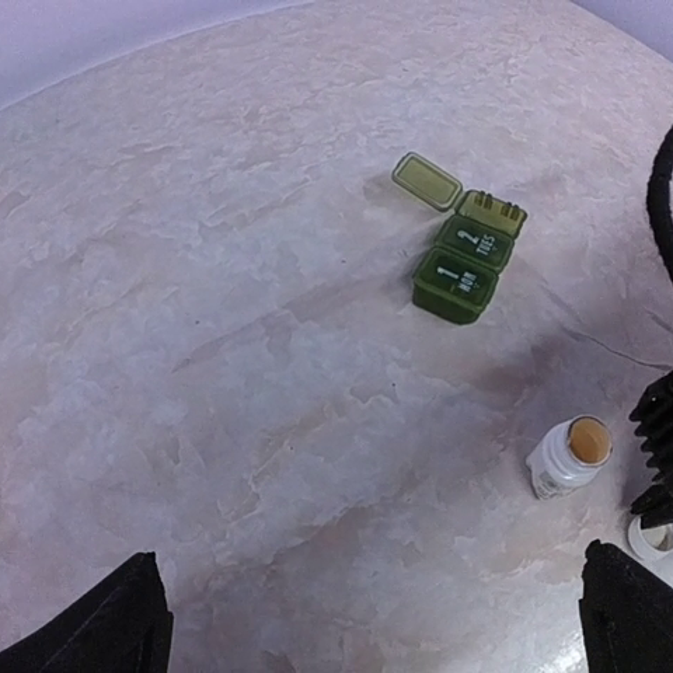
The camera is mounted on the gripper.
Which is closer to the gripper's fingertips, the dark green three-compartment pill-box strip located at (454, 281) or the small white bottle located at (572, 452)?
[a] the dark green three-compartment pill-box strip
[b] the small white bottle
[b]
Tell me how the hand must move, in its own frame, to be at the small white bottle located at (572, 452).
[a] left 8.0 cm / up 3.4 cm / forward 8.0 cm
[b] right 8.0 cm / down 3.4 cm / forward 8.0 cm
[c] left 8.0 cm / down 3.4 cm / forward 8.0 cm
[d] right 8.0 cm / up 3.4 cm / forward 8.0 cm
[b]
